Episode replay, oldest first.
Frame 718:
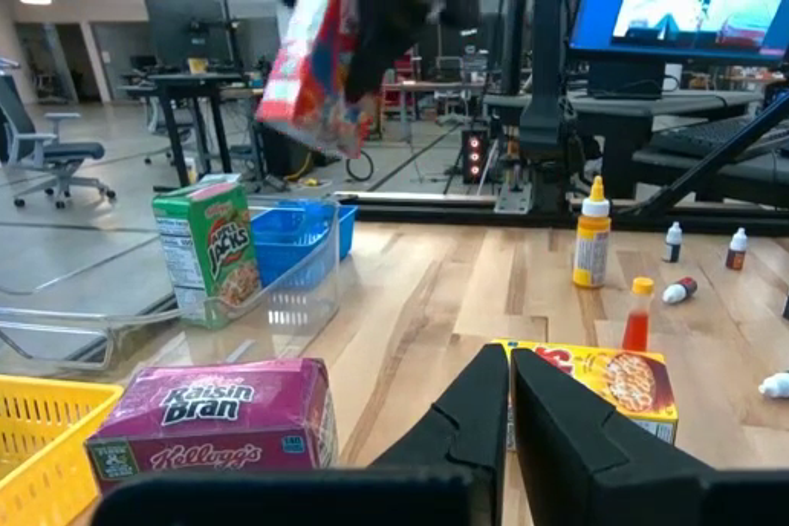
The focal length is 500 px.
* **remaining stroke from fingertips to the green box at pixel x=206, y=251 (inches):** 13.4
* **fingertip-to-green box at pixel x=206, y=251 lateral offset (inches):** left by 9.8
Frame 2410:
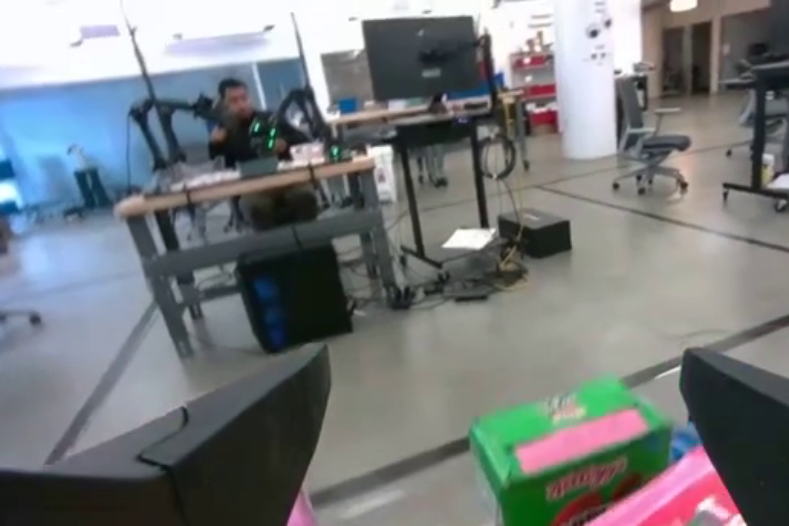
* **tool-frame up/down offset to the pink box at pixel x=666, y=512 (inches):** down by 2.6
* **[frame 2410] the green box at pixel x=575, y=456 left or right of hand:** right
